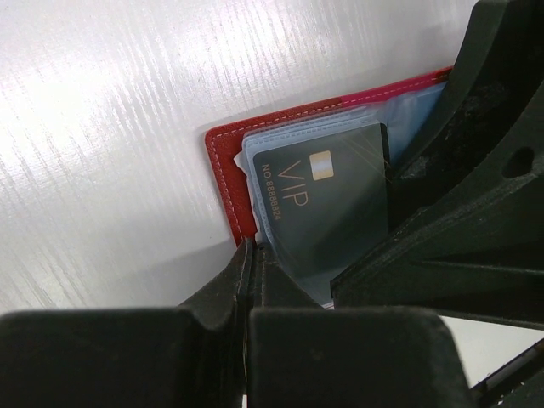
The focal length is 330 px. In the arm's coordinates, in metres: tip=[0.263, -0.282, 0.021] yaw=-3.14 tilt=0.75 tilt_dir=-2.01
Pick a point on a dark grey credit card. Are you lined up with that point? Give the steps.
Dark grey credit card: at (324, 184)
Spot straight below the gripper: (256, 246)
Error right in the picture ≈ 0.024 m
Error up in the picture ≈ 0.030 m
Picture right, in the arm's axes = (cos(yaw), sin(yaw)) = (cos(-3.14), sin(-3.14)) = (-1.000, -0.002)
Picture up, in the arm's axes = (-sin(yaw), cos(yaw)) = (0.002, -1.000)
Move = error right × picture right + error up × picture up = 0.024 × (-1.000, -0.002) + 0.030 × (0.002, -1.000) = (-0.024, -0.030) m
Target = tip + move = (0.263, -0.282) + (-0.024, -0.030) = (0.239, -0.312) m
Distance to move = √((-0.024)² + (-0.030)²) = 0.038 m
Lined up (within 0.02 m)? 0.038 ≥ 0.02, so no
